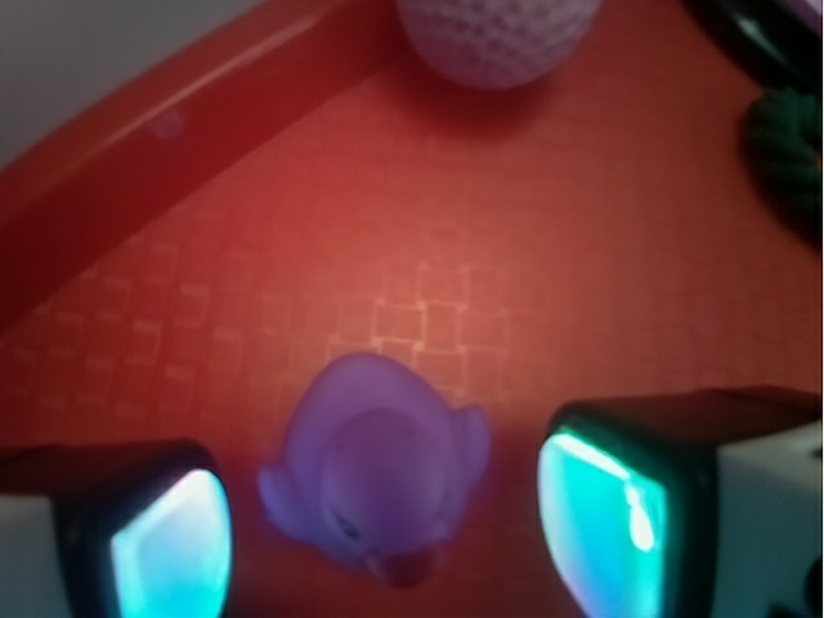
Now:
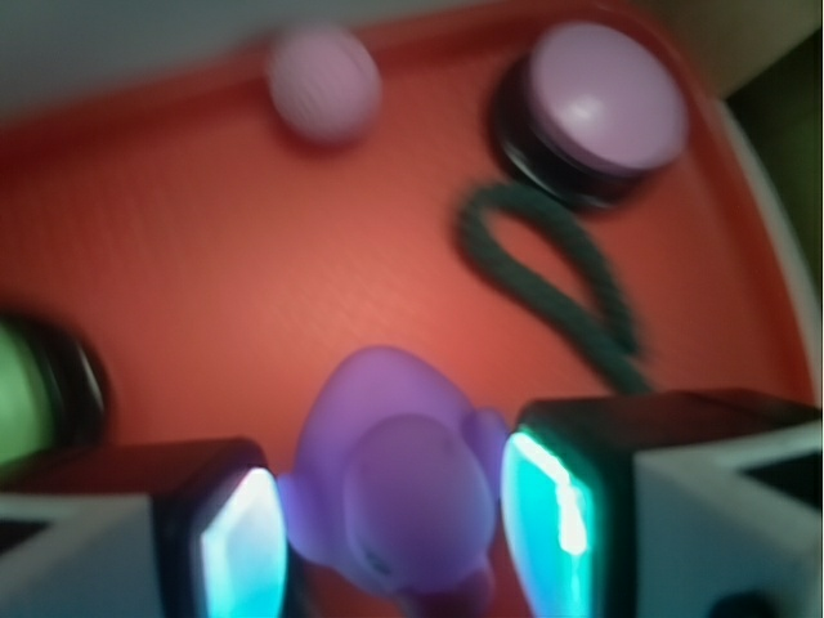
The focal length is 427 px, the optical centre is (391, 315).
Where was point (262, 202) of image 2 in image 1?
[511, 204]
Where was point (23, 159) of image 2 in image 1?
[54, 237]
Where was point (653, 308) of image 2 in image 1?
out of view
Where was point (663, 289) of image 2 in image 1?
out of view
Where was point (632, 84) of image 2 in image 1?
out of view
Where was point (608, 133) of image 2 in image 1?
out of view
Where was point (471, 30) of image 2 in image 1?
out of view
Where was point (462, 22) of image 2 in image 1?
out of view
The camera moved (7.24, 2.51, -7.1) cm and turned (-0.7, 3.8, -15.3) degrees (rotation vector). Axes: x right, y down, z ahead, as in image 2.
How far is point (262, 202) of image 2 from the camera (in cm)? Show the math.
Same point in image 1: (511, 204)
Lens distortion: small
With the camera's turn undone = (511, 204) rotated by (0.7, -3.8, 15.3) degrees = (507, 232)
Parallax in x = 507 - 262 = 245 px
Pixels from centre = 507 - 391 = 116 px
Depth = (focal length × move right - pixels from centre × move ahead) / parallax = (427 × 7.24 - 116 × (-7.1)) / 245 = (3091.48 - (-823.6)) / 245 = 3915.08 / 245 = 16.0 cm
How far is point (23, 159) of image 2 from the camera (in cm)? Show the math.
Same point in image 1: (54, 237)
Lens distortion: too large to triangulate
Depth ≈ 13.9 cm
